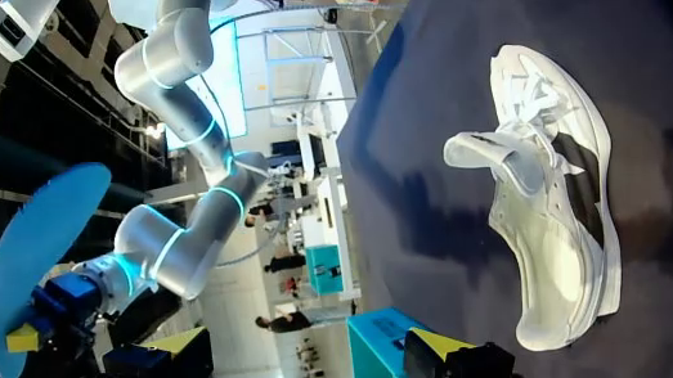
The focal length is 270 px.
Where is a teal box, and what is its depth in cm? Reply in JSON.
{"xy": [321, 256], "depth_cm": 164.7}
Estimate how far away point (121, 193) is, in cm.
487.4
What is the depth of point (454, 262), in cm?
42.3
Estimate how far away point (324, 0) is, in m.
2.140
